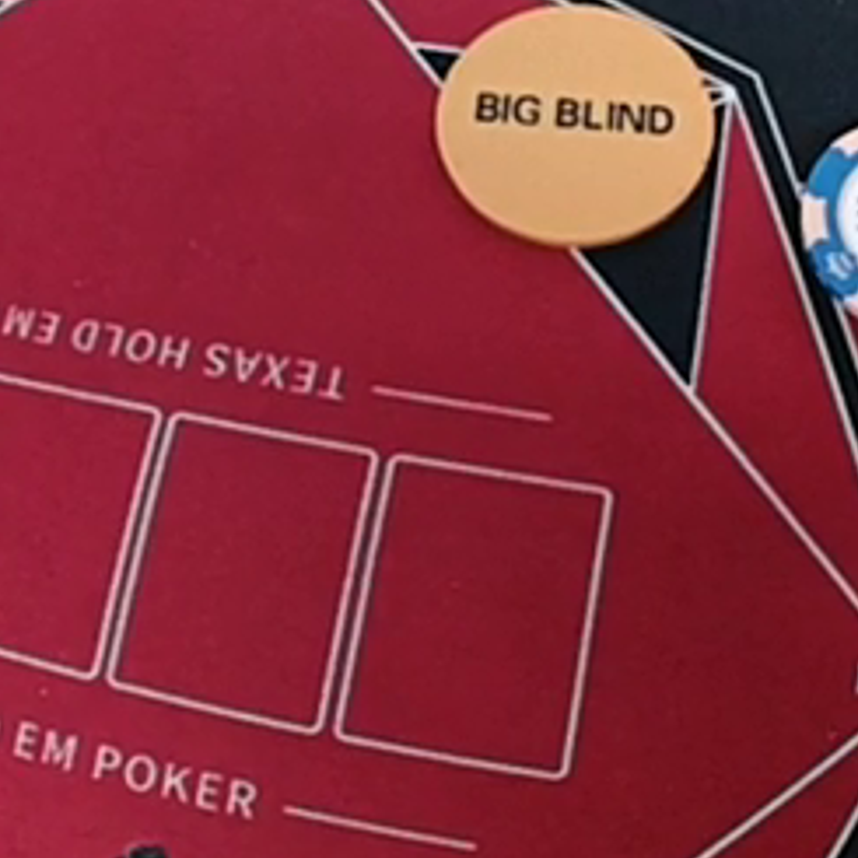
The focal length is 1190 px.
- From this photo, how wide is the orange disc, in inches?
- 1.9 inches
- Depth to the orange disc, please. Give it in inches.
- 8.2 inches
